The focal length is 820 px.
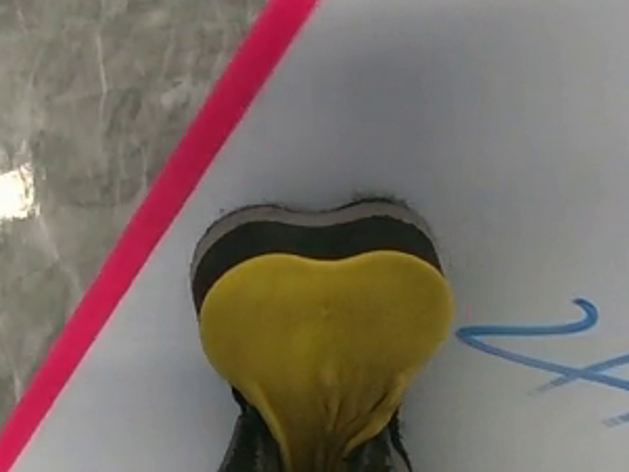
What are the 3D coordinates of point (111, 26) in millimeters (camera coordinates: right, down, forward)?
(-49, -50, 209)

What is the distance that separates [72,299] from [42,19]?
67mm

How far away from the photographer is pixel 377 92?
0.425 ft

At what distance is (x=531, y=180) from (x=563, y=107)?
12mm

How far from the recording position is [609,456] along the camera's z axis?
5.93 inches

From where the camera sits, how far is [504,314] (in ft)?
0.47

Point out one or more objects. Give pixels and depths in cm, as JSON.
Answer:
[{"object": "small yellow eraser", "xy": [322, 333], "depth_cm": 12.1}]

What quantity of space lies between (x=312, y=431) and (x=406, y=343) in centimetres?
2.0

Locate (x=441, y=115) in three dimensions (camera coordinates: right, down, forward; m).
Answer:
(0.020, -0.018, 0.130)

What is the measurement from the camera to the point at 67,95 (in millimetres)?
207

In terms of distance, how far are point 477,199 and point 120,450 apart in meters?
0.09

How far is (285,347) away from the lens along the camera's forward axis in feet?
0.40

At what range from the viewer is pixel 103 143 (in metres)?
0.21

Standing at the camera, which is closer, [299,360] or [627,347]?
[299,360]

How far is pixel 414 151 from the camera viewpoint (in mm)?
132

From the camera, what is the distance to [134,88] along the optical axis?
0.21 metres
